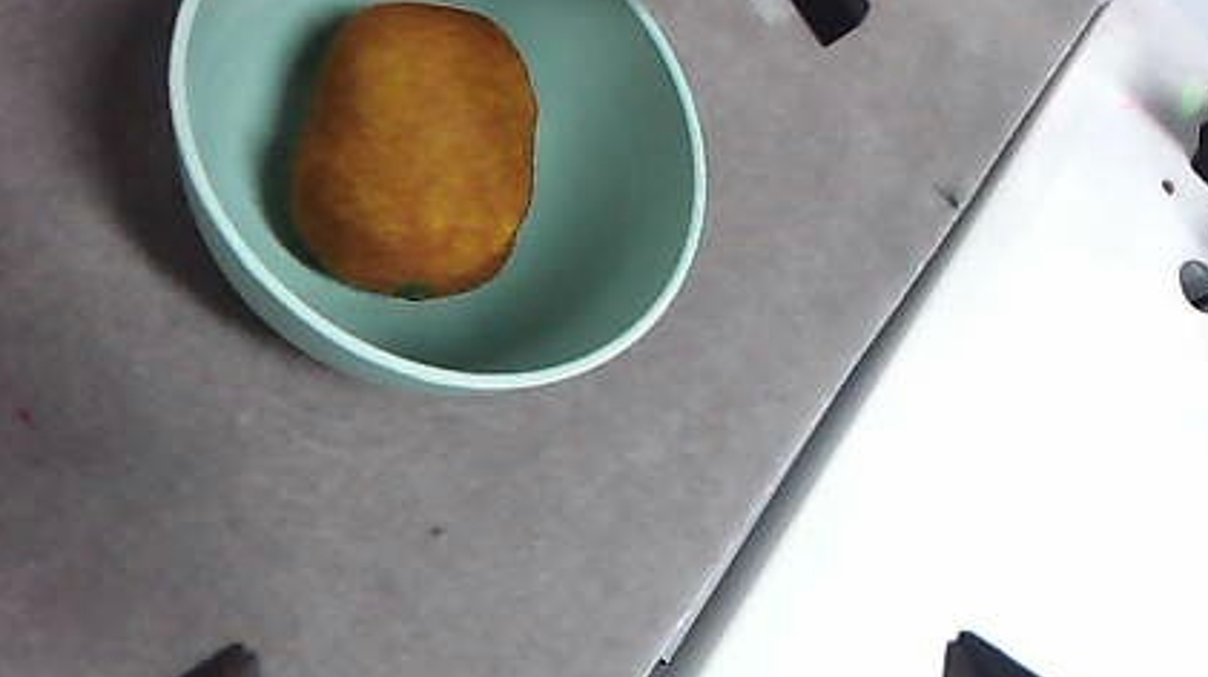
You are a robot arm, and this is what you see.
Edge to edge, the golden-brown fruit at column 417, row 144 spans 2.0 inches.
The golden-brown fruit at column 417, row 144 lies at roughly 11.1 inches from the camera.
